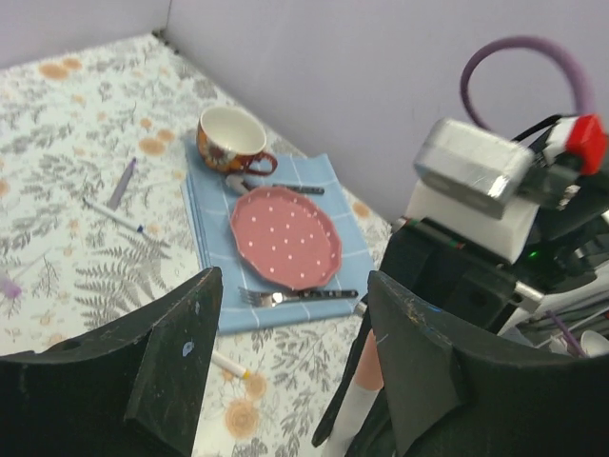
Relative to the camera, is the blue napkin at <205, 224> farther off than the yellow-tipped pen at <234, 365>?
Answer: Yes
The spot at <347, 201> or the blue-tipped pen at <114, 214>, farther from camera?
Answer: The spot at <347, 201>
Estimate the camera's range to the spot at <447, 255>.
Answer: 18.6 centimeters
Compute the depth of the spot at <535, 354> in camera coordinates.
Answer: 6.7 centimeters
Work out how far the spot at <222, 30> is from the camera's viewpoint.
Answer: 76.7 centimeters
The spot at <466, 311> closer than 10 centimeters to the lens?
Answer: No
Work out how far the blue napkin at <205, 224> is from the yellow-tipped pen at <234, 365>.
Answer: 20.9 centimeters
Range to the spot at <310, 317>?
Answer: 54.9 centimeters
